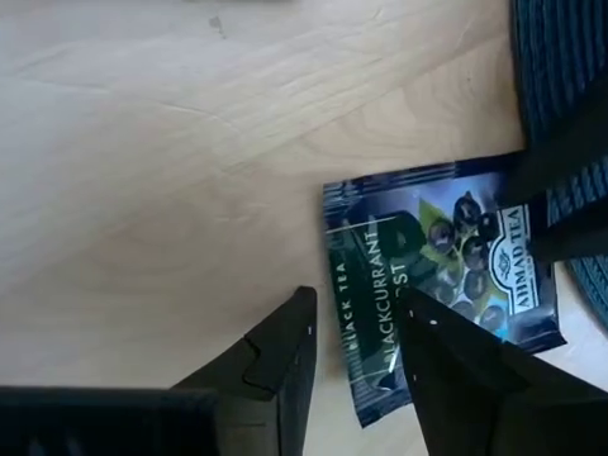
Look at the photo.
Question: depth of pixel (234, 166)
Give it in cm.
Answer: 9.1 centimeters

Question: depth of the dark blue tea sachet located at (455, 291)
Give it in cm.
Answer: 11.8 centimeters

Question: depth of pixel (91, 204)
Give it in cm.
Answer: 8.2 centimeters

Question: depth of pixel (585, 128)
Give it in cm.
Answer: 10.5 centimeters

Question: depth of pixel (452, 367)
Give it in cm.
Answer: 6.8 centimeters

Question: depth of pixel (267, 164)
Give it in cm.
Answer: 9.3 centimeters

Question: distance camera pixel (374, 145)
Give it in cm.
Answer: 10.2 centimeters

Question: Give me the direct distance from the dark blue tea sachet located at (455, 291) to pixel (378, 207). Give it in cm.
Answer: 3.7 centimeters

